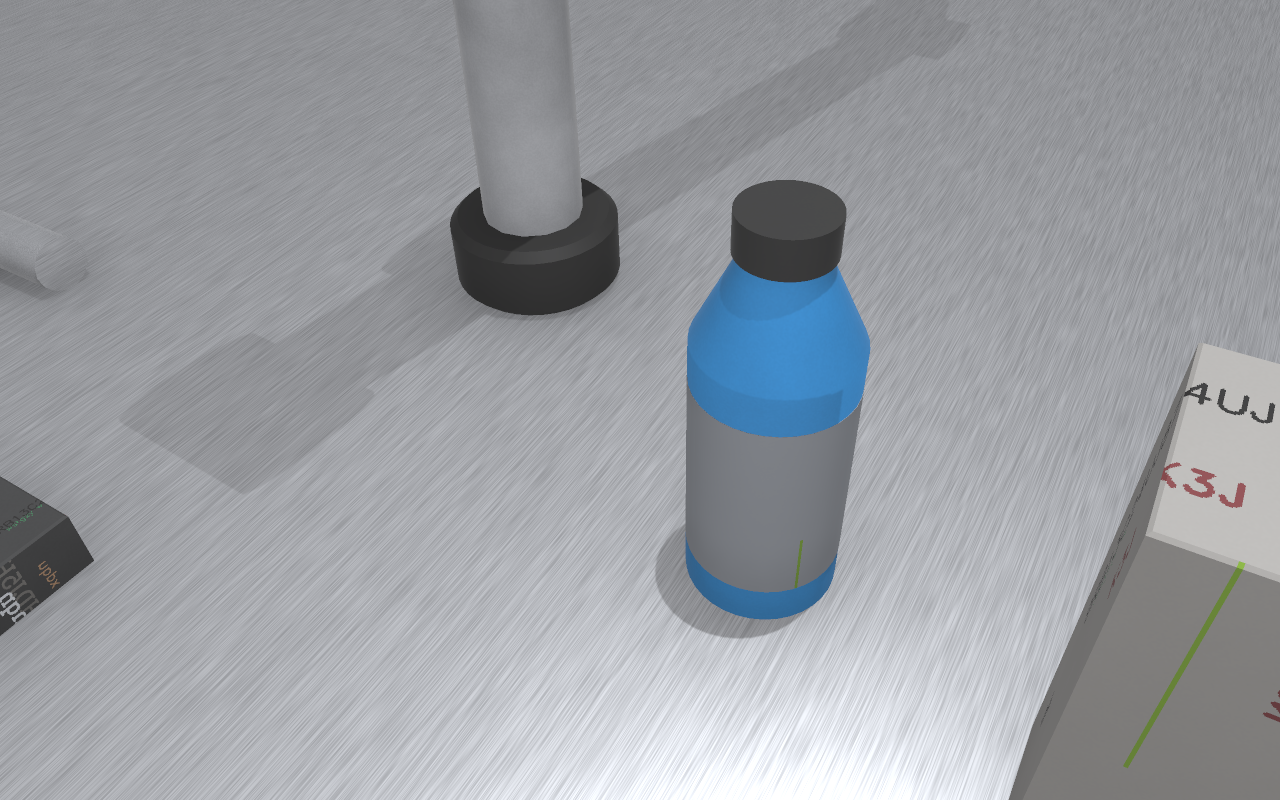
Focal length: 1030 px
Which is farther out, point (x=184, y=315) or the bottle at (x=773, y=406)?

point (x=184, y=315)

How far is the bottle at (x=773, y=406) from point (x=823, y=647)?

About 10.0 centimeters.

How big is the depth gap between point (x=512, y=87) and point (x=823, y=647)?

It's 7.7 centimeters farther away.

